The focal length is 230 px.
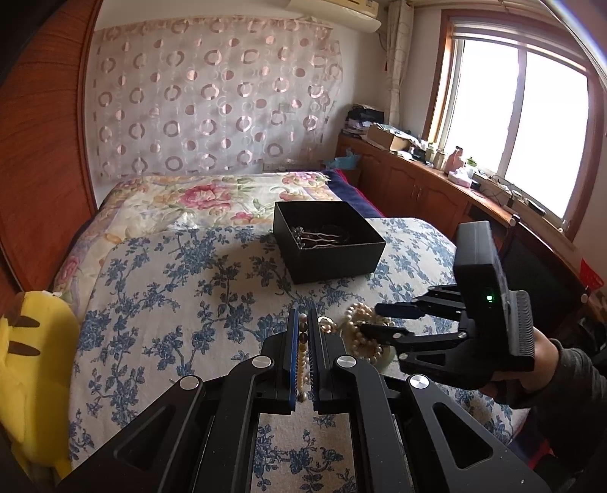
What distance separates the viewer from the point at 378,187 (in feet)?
5.899

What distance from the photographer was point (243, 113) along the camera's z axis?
1.693 metres

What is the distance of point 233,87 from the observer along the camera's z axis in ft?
4.927

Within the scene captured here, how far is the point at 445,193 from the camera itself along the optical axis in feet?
4.058

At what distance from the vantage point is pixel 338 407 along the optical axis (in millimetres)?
65

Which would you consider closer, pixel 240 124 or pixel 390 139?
pixel 390 139

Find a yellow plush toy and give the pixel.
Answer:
(33, 364)

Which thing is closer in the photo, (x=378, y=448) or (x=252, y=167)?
(x=378, y=448)

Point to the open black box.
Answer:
(328,241)

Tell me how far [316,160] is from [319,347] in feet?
7.682

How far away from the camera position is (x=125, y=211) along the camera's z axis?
81.1cm

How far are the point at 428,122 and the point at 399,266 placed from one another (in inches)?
77.09

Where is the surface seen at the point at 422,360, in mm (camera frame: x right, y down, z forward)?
(97, 83, 159)

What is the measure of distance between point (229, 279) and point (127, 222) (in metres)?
0.817

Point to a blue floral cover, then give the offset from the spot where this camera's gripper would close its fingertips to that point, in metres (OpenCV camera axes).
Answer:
(181, 281), offset (-0.157, -0.005, 0.142)

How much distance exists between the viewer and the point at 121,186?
989mm

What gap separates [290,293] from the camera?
28.7cm

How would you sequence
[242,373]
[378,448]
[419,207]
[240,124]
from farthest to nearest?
[240,124]
[419,207]
[242,373]
[378,448]

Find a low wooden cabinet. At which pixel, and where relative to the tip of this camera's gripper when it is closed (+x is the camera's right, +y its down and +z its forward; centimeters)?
[425, 190], offset (82.8, -49.7, 125.6)

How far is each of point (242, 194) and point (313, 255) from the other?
0.996m

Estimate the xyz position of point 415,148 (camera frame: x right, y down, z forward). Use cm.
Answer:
(92.9, -90.8, 162.4)
